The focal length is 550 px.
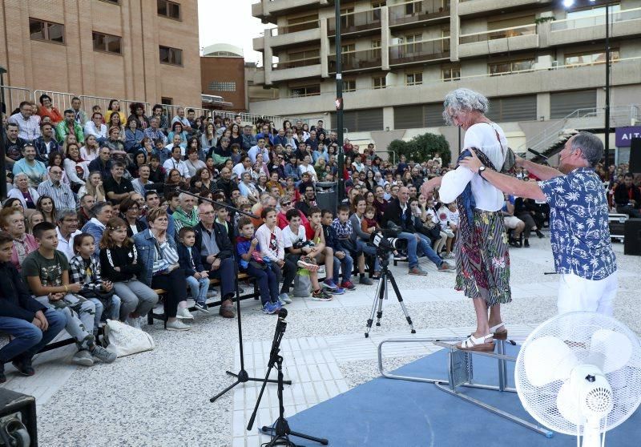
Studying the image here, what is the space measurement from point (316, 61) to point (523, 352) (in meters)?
38.8

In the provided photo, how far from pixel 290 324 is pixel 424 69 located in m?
32.5

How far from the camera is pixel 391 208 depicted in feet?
35.3

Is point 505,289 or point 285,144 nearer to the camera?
point 505,289

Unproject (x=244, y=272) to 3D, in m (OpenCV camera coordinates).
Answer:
(-1.04, 0.68, 7.57)

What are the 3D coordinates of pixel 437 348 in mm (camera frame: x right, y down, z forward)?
(1162, 1241, 5465)

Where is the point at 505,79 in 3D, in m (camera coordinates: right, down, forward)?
(11.01, -8.54, 32.78)

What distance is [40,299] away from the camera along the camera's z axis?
5293 mm

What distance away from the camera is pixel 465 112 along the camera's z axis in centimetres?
365

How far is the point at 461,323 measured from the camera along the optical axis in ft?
21.5

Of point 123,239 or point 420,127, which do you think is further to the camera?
point 420,127

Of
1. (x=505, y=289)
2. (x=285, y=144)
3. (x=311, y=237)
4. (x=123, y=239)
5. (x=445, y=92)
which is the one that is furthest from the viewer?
(x=445, y=92)

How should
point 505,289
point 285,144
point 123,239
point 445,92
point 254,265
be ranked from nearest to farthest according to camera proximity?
1. point 505,289
2. point 123,239
3. point 254,265
4. point 285,144
5. point 445,92

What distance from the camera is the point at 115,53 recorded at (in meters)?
21.3

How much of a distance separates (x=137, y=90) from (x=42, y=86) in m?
4.10

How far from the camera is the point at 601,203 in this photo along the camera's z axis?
3340mm

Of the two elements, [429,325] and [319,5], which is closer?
[429,325]

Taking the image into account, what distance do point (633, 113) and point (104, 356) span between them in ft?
96.4

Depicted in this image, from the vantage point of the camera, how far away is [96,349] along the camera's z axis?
531cm

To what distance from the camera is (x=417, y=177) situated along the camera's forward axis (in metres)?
17.8

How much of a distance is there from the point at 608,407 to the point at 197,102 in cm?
2517

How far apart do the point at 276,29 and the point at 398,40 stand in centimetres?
962

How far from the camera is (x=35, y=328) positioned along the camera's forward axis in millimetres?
4848
